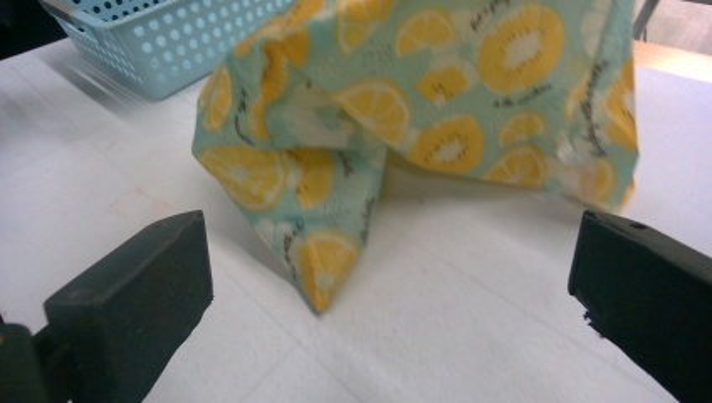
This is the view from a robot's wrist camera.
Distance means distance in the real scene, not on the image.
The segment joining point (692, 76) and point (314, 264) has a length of 0.42 m.
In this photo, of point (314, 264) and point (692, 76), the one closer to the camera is point (314, 264).
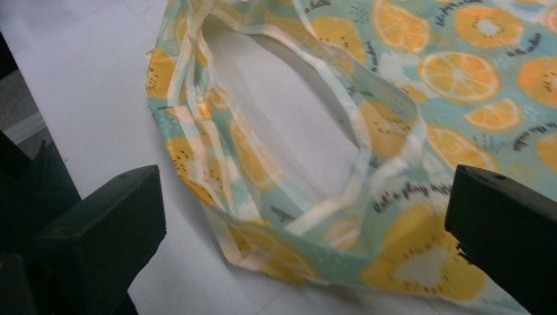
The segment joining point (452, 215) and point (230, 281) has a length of 0.10 m.
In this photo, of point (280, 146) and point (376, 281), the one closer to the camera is point (376, 281).
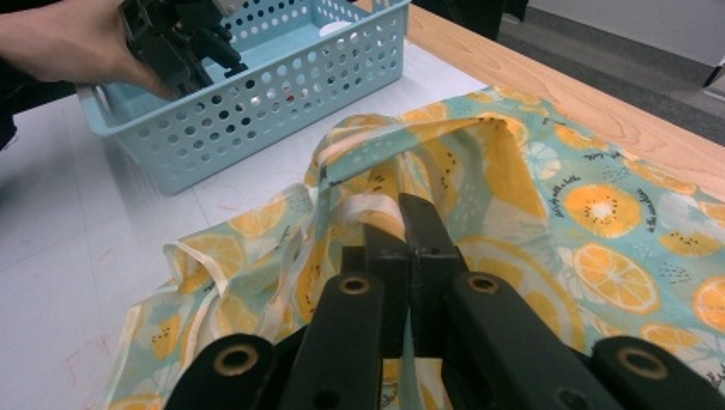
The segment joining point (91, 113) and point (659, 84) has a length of 1.67 m.
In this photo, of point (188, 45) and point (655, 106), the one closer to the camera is point (188, 45).
